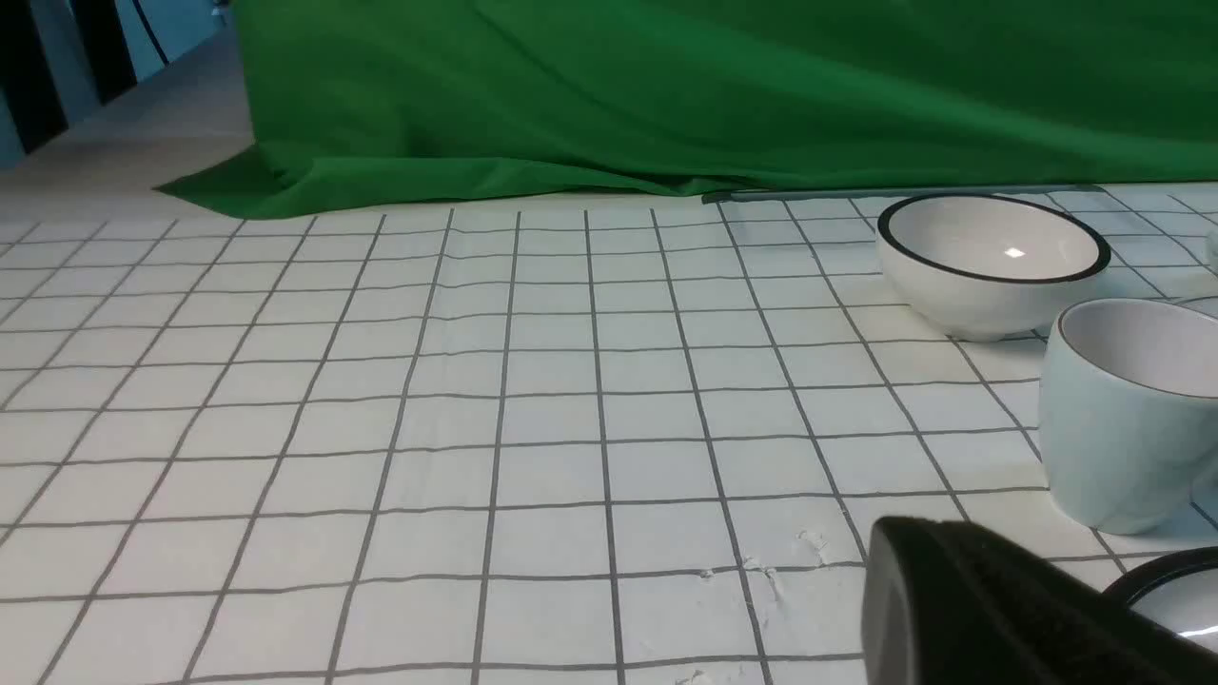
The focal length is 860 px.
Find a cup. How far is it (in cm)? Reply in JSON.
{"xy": [1127, 420], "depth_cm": 30.0}
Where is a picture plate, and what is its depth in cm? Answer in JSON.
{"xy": [1171, 589], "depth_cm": 28.7}
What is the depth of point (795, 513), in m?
0.346
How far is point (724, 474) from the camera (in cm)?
36.7
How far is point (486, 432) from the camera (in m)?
0.394
